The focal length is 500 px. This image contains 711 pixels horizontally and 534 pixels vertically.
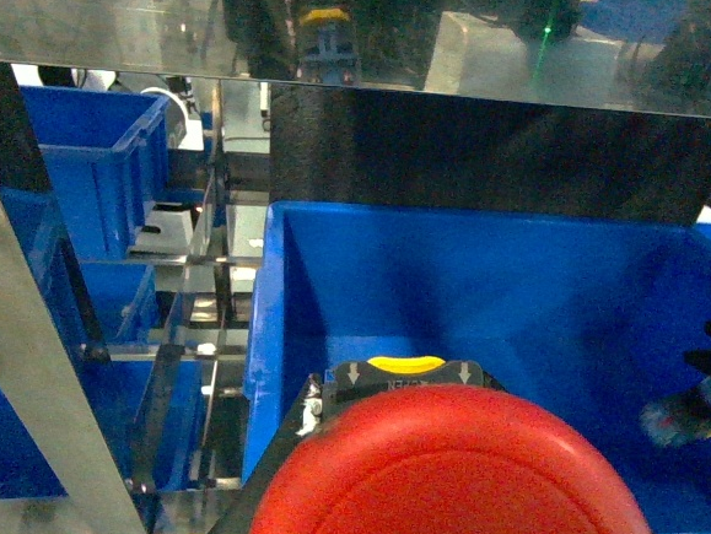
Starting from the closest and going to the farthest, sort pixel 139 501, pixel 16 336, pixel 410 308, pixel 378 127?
pixel 16 336 → pixel 139 501 → pixel 378 127 → pixel 410 308

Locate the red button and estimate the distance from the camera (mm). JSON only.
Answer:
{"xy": [441, 483], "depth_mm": 65}

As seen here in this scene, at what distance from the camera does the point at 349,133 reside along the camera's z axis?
462mm

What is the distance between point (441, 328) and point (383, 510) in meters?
0.529

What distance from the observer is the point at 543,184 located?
51.1 cm

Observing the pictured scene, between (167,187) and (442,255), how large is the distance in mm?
607

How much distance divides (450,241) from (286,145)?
0.190 metres

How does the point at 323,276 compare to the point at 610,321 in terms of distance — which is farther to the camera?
the point at 610,321

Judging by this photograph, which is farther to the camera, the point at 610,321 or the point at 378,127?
the point at 610,321

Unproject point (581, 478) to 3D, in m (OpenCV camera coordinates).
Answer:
(0.032, 0.030, 0.069)

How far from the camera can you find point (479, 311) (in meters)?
0.575

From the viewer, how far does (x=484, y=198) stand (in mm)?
511

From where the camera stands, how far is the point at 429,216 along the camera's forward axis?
49.7 cm

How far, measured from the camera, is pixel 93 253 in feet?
2.221

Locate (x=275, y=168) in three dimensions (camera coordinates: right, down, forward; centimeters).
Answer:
(-7.6, -9.3, 47.3)

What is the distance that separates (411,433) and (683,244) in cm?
58.7

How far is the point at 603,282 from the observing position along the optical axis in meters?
0.570

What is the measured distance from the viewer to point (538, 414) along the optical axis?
9.0 centimetres
